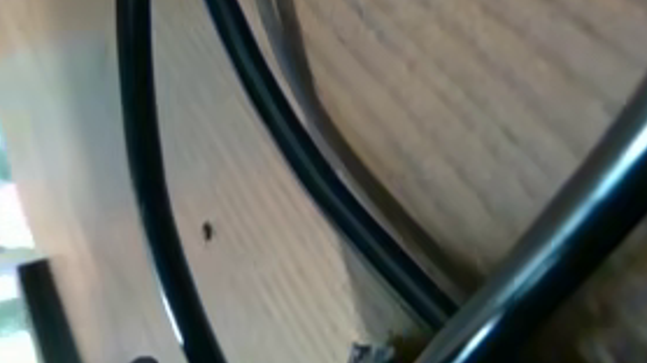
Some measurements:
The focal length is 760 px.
<question>Please compare point 359,257 and point 219,138 and say which is nearer to the camera.</question>
<answer>Point 359,257</answer>
<question>From the camera's point of view, which is nearer: point 434,12 or point 257,40?</question>
<answer>Point 434,12</answer>
<question>Relative to the camera, is point 33,59 farther off than point 333,343?</question>
<answer>Yep</answer>
